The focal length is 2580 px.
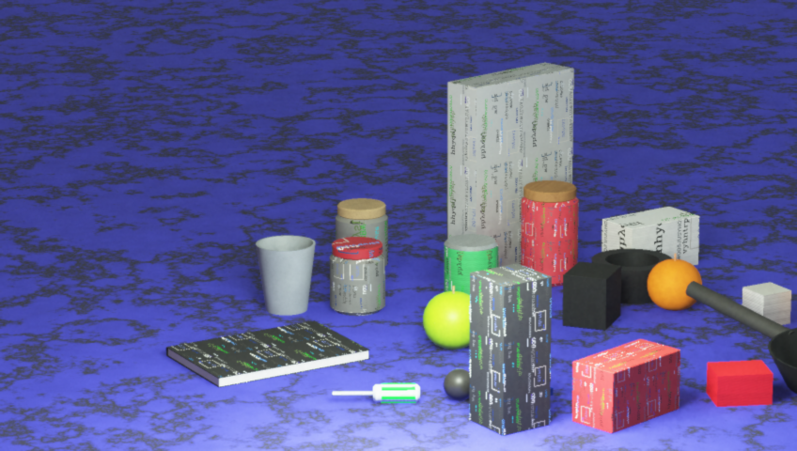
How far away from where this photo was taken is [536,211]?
11.971 ft

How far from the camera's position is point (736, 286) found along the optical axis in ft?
12.06

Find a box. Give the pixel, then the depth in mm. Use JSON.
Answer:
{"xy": [626, 385], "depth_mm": 3082}

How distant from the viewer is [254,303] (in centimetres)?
360.5

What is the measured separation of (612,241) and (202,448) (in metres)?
0.92

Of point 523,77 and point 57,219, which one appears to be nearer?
point 523,77

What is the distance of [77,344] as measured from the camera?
342.7 centimetres

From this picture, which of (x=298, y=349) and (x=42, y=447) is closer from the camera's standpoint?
(x=42, y=447)

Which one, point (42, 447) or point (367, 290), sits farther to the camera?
point (367, 290)

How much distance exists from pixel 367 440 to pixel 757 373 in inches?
19.51

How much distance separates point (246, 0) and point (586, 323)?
8.457ft

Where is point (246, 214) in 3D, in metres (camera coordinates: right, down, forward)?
(-0.239, -0.017, 4.068)

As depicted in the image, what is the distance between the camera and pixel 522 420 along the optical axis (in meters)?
3.08

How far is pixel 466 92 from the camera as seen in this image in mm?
3626

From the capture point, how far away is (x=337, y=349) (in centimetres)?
336.0

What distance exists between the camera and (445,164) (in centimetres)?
437.9

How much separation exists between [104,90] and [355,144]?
0.67 meters

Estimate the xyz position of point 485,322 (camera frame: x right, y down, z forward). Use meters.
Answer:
(0.103, 0.116, 3.068)
